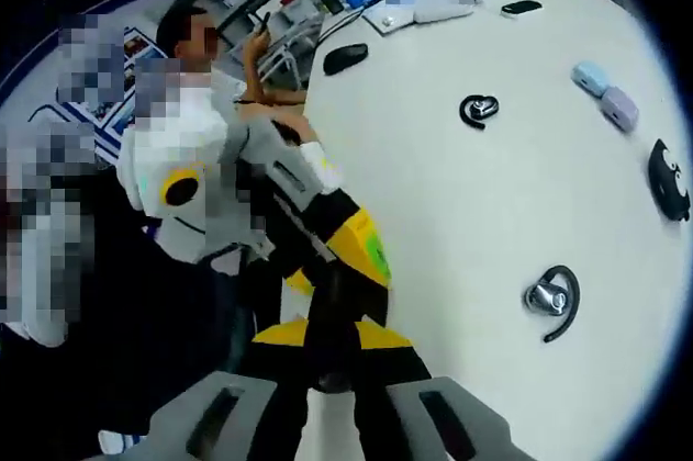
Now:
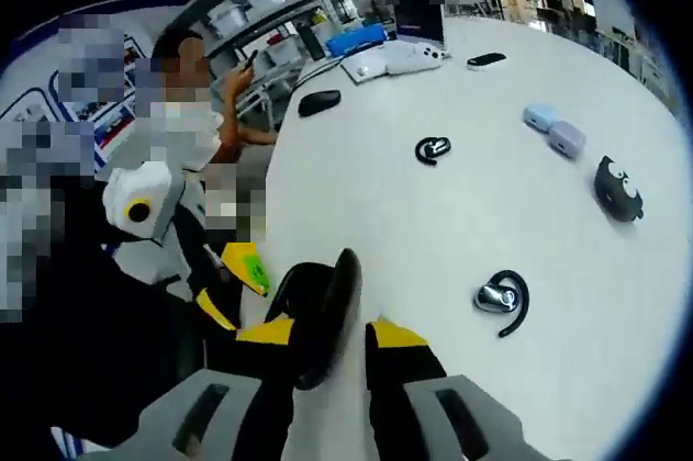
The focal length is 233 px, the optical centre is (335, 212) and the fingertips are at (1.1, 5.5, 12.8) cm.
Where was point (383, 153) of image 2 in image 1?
[421, 114]
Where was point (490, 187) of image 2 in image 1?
[542, 160]
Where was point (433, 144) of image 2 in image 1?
[479, 104]
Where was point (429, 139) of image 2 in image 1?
[475, 98]
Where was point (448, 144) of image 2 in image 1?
[496, 104]
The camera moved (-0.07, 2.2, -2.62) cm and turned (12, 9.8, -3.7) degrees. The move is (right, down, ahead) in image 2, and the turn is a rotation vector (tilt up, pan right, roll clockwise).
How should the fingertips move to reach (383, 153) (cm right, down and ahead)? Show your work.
Match in image 1: (421, 114)
Lens distortion: too large to triangulate
Depth ≈ 27.7 cm
Right of the camera ≈ 6.0 cm
Down from the camera ≈ -7.4 cm
Offset = (right, down, depth) − fingertips = (6.0, -7.4, 27.7) − (1.1, 5.5, 12.8) = (4.9, -12.9, 14.9) cm
Between the fingers? no
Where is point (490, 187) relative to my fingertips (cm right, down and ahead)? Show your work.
Match in image 1: (542, 160)
Lens distortion: too large to triangulate
Depth ≈ 18.5 cm
Right of the camera ≈ 14.8 cm
Down from the camera ≈ -2.5 cm
Offset = (right, down, depth) − fingertips = (14.8, -2.5, 18.5) − (1.1, 5.5, 12.8) = (13.7, -8.0, 5.7) cm
Between the fingers? no
